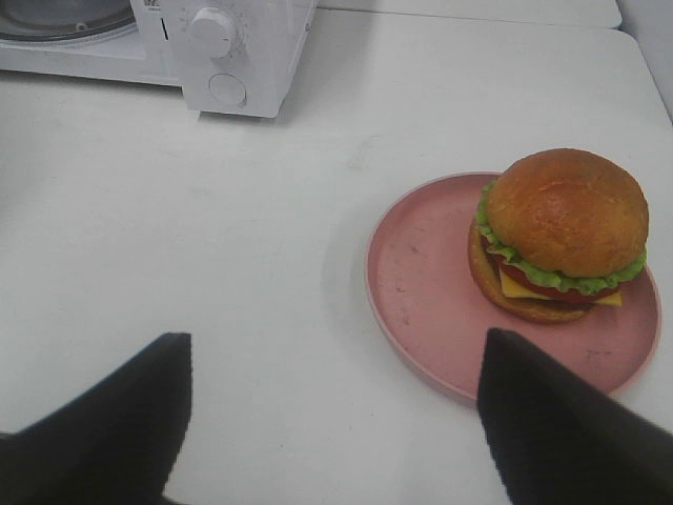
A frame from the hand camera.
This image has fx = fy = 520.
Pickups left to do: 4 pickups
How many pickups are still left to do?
There are 4 pickups left to do.
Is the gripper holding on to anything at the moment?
No, it's empty
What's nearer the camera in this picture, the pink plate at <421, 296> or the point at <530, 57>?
the pink plate at <421, 296>
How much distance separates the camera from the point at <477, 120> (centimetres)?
about 54.3 cm
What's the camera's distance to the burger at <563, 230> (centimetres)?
about 33.9 cm
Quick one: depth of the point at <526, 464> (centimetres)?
about 9.8 cm
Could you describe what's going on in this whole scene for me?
A burger with lettuce, tomato and cheese sits on a pink plate on a white surface. Part of a white appliance with a dial is visible at the top left. Two dark, blurry gripper fingers reach in from the bottom of the view.
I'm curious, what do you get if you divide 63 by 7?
It's 9
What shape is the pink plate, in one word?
Round
